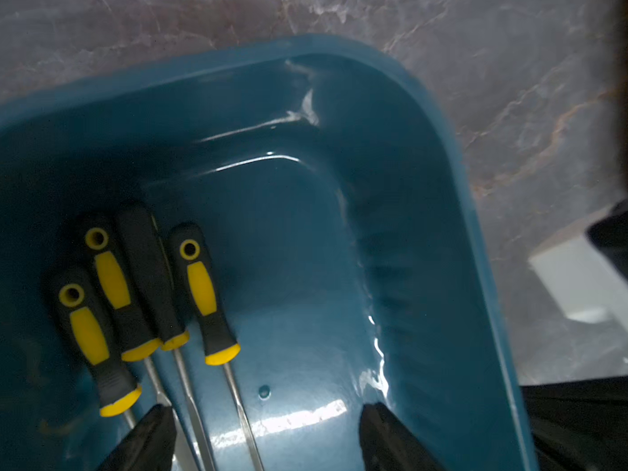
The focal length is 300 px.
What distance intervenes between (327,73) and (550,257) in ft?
0.336

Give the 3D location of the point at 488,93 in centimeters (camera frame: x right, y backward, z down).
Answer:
(10.5, -20.8, -8.2)

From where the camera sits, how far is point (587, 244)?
0.378ft

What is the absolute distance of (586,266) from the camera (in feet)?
0.385

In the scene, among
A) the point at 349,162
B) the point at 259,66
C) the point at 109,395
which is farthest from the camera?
the point at 349,162

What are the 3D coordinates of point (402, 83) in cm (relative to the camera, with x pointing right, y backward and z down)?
(2.7, -10.3, -4.5)

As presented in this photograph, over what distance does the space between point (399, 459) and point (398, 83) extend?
99 millimetres

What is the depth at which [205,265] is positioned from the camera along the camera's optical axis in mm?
125

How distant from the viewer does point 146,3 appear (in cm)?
13.2

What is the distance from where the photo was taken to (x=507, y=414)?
123 millimetres

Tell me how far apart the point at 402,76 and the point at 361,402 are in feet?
0.485

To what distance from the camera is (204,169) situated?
0.137m

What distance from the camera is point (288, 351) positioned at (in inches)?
5.99

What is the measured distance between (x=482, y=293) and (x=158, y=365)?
0.450 ft

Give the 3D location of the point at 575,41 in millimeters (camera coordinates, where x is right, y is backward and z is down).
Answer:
(171, -236, -121)

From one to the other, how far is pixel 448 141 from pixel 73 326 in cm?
15.2

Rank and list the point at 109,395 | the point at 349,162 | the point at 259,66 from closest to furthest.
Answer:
the point at 259,66, the point at 109,395, the point at 349,162

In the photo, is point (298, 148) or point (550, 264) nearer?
point (550, 264)

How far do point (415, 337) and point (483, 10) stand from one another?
0.624 feet

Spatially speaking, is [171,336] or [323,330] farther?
[323,330]

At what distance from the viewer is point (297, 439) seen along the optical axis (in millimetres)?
154

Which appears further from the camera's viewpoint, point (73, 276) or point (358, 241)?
point (358, 241)

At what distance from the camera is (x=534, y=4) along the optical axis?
0.730ft
